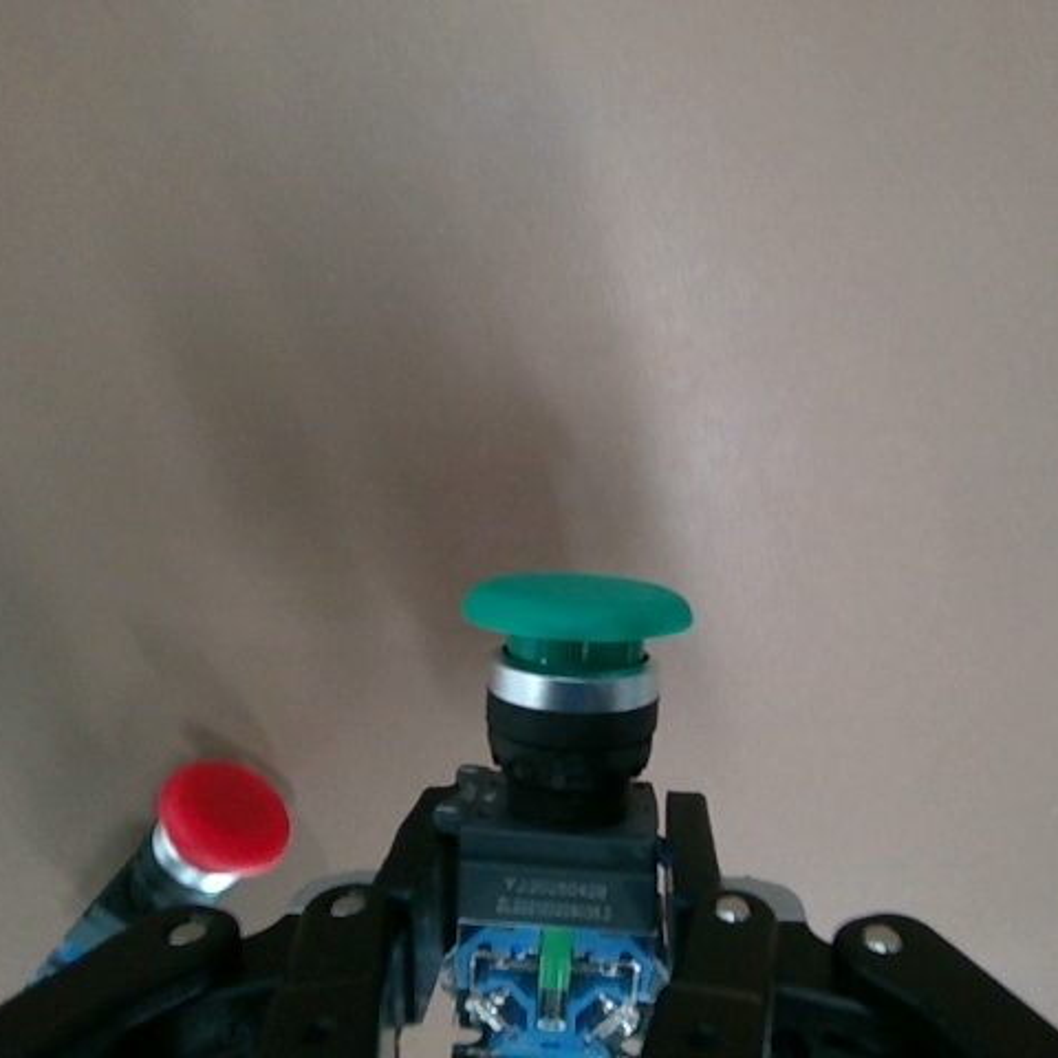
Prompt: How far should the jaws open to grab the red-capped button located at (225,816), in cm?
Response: It's about 3cm across.

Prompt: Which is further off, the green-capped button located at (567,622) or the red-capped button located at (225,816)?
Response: The red-capped button.

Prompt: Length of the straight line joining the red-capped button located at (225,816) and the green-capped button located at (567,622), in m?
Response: Straight line: 0.17m.

